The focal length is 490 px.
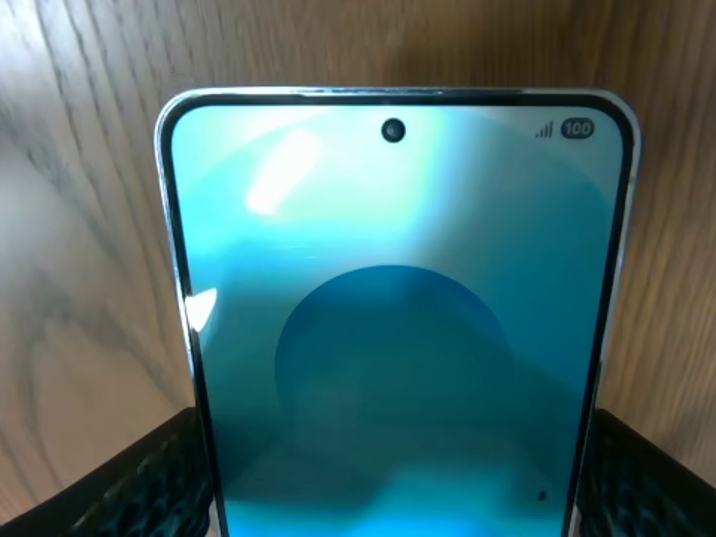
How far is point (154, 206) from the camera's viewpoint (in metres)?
0.189

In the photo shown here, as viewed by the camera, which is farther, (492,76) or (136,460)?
(492,76)

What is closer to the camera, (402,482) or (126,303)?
(402,482)

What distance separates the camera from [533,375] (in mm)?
80

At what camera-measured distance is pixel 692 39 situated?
7.22 inches

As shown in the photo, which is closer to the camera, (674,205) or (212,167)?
(212,167)

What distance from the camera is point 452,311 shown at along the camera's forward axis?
0.254 ft

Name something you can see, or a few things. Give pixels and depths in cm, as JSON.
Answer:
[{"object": "phone", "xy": [393, 312], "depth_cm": 7.9}]

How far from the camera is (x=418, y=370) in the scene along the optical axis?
0.082 metres

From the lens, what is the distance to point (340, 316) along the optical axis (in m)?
0.080

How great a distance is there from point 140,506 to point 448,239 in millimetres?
57

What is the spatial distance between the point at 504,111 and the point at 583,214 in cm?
2.0

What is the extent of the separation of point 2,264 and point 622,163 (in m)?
0.214

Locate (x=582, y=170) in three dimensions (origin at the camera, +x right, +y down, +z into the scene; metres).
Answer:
(0.033, -0.014, 0.069)

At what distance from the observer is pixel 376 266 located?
7.6 cm

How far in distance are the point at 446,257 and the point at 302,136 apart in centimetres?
2.8

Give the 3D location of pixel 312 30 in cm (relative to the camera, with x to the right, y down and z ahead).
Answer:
(-1.5, -8.2, 16.7)

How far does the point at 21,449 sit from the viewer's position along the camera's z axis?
235 mm
